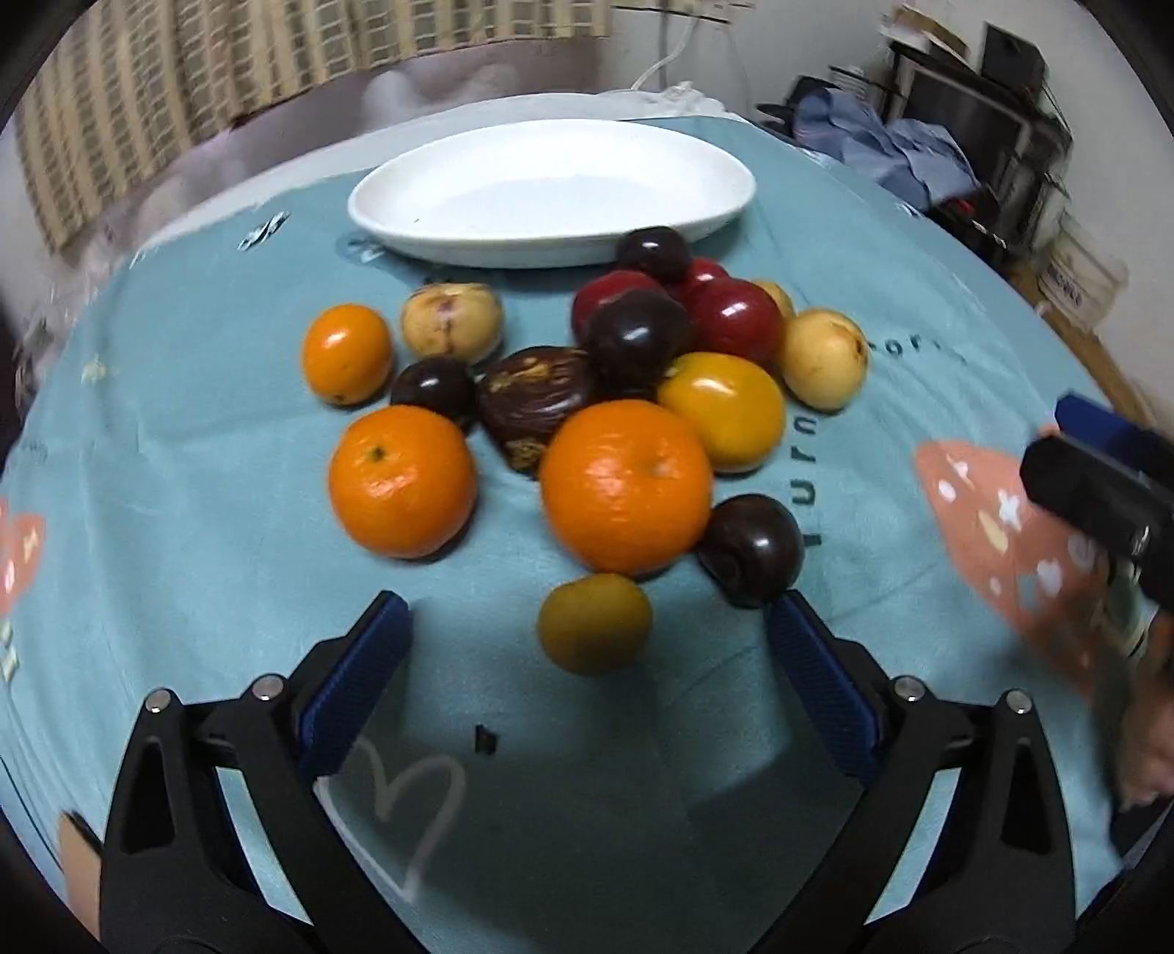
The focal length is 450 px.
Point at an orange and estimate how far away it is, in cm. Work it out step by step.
Location: (625, 478)
Edges: (625, 400), (625, 574)
Size in the image = 574 - 400 = 174 px
Physical size: about 4.4 cm
Distance from the camera = focal length * physical size / size in the image = 450 * 4.4 / 174 = 11.4 cm
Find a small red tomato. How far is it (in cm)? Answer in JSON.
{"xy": [735, 316], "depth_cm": 14.4}
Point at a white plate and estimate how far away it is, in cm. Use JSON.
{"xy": [544, 194], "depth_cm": 26.2}
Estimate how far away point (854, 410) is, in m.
0.15
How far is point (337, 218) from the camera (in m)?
0.26
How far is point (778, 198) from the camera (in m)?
0.26
